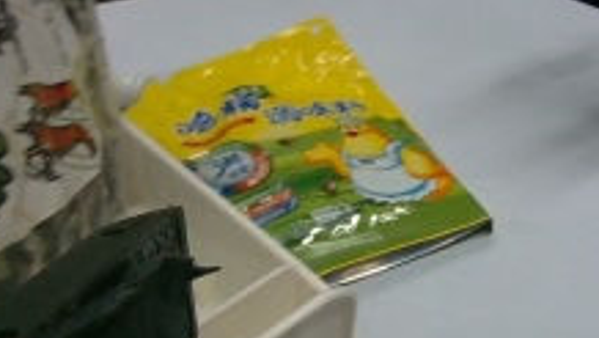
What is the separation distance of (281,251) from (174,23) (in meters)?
0.327

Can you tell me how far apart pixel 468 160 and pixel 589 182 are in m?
0.069

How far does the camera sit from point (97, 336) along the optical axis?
0.069 m

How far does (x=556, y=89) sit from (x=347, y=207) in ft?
0.747

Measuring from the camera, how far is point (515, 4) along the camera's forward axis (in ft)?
1.799

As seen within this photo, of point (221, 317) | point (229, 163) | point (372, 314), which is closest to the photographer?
point (221, 317)

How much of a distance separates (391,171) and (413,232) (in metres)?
0.040

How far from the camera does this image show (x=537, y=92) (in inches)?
15.80

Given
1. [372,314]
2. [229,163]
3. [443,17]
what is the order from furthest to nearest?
[443,17] > [229,163] > [372,314]

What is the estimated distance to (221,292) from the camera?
0.220m

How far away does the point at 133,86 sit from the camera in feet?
1.179

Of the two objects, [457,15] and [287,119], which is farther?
[457,15]

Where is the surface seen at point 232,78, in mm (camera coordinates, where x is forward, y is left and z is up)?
(379, 39, 54)

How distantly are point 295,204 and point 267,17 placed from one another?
266mm

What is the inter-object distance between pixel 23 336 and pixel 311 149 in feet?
0.787

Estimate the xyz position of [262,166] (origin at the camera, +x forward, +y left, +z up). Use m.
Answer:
(0.286, 0.016, 0.001)

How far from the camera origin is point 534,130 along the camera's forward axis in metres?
0.357

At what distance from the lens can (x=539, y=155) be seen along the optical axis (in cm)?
33.5

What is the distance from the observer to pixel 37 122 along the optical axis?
0.599 feet

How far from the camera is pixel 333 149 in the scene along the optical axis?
0.980 feet

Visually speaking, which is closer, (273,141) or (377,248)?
(377,248)

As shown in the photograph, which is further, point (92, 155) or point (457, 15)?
point (457, 15)

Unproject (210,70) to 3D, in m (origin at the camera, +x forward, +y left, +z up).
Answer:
(0.385, 0.052, 0.060)
